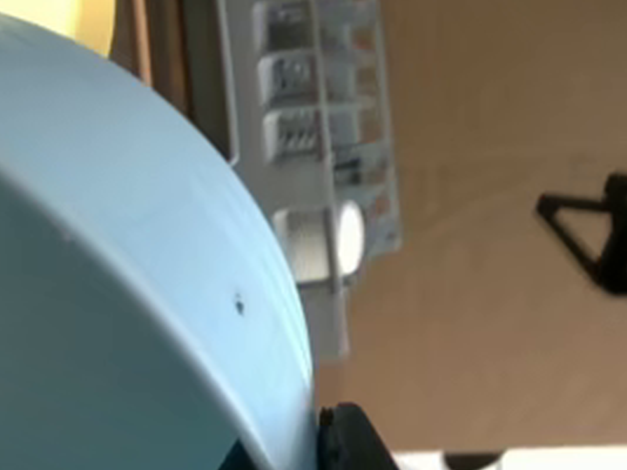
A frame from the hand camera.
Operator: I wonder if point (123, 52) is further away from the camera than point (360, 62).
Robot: no
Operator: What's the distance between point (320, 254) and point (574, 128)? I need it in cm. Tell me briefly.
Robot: From point (320, 254) to point (574, 128) it is 61.8 centimeters.
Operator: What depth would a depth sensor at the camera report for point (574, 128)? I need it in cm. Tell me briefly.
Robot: The camera sees point (574, 128) at a depth of 103.6 centimeters.
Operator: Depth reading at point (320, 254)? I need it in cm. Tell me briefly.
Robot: Point (320, 254) sits 55.3 centimeters from the camera.
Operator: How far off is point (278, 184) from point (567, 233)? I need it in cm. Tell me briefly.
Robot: The actual distance between point (567, 233) and point (278, 184) is close to 20.7 centimeters.
